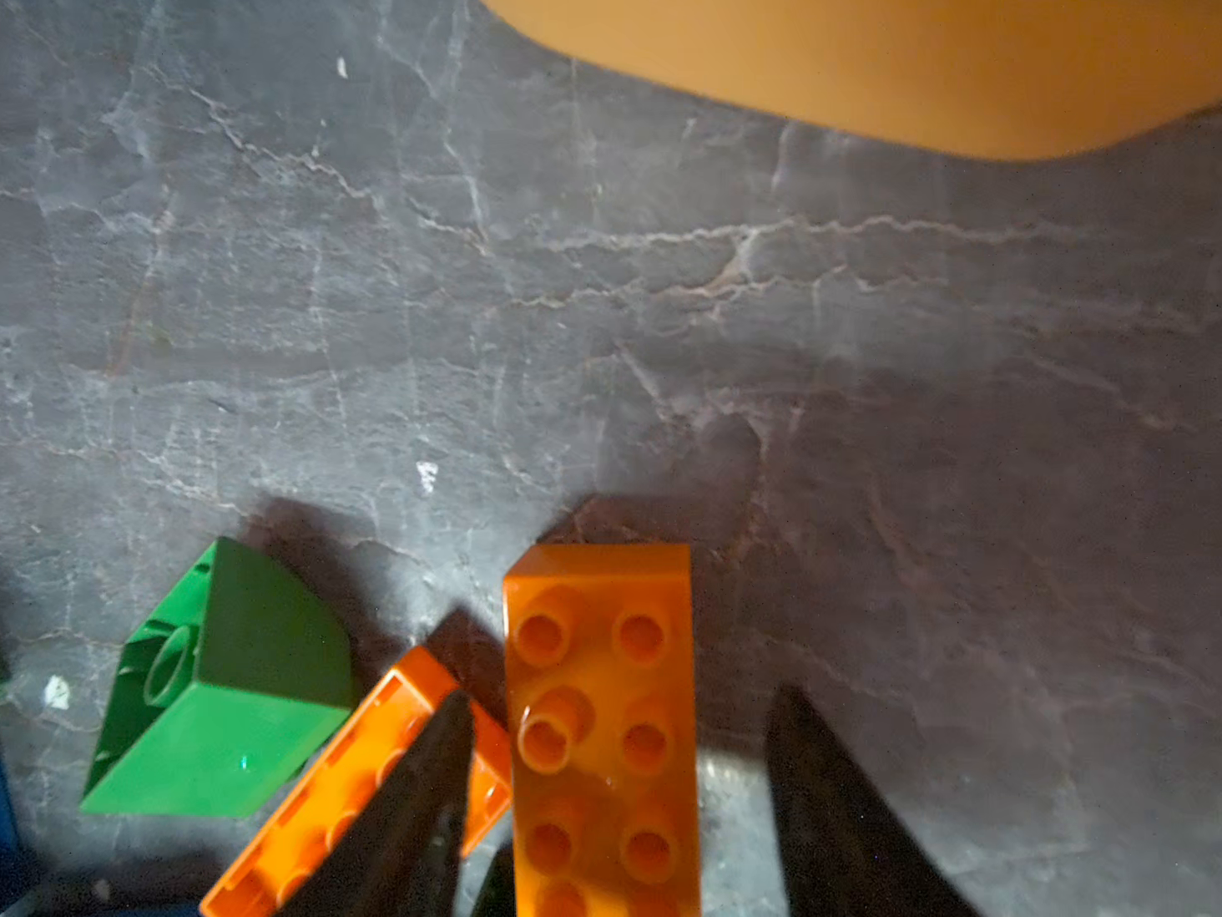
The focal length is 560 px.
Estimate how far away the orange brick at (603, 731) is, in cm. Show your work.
Actual span: about 2.9 cm
Opposite edges: (515, 734), (694, 728)
Apparent span = sqrt((694 - 515)^2 + (734 - 728)^2) = 179 px
Depth = focal length * actual span / apparent span = 560 * 2.9 / 179 = 9.1 cm
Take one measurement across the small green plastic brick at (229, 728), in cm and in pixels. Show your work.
Actual span: about 4.3 cm
Opposite edges: (128, 640), (287, 780)
Apparent span = sqrt((287 - 128)^2 + (780 - 640)^2) = 212 px
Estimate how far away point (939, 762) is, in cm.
10.5
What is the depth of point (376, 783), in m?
0.108
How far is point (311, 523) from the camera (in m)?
0.120
